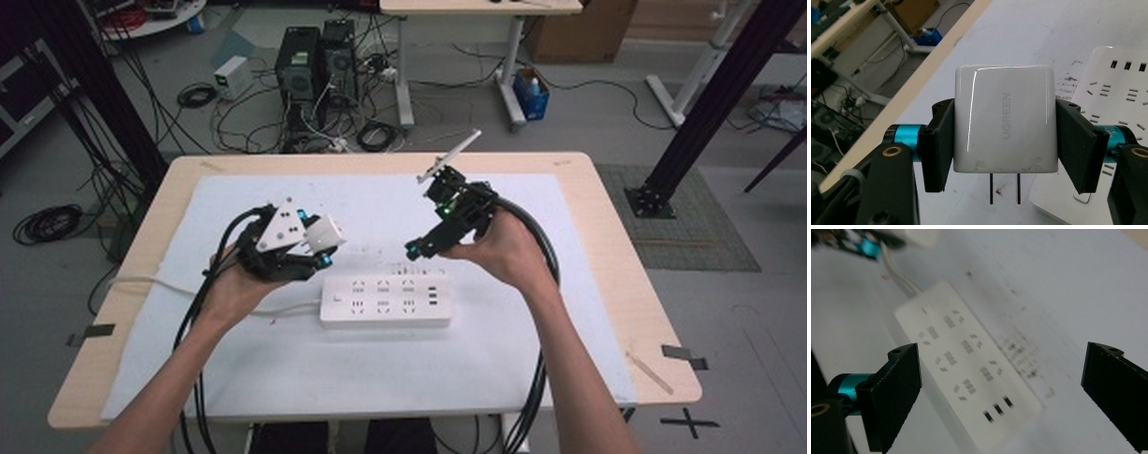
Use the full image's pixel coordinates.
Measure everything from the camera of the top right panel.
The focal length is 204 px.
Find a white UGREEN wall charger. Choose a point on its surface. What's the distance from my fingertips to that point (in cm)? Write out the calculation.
Where the fingertips would meet: pixel (1003, 125), depth ≈ 11.4 cm
White UGREEN wall charger: pixel (1005, 116), depth ≈ 8.8 cm
Ahead = object depth − fingertip depth = 8.8 − 11.4 = -2.6 cm
Right of the fingertips ≈ -0.1 cm
Down from the fingertips ≈ -0.6 cm
Straight-line distance = √(ahead² + right² + down²) = √((-2.6)² + (-0.1)² + (-0.6)²) = 2.7 cm
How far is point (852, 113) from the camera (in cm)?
172.7
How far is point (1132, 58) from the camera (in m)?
0.232
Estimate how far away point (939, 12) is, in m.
2.256
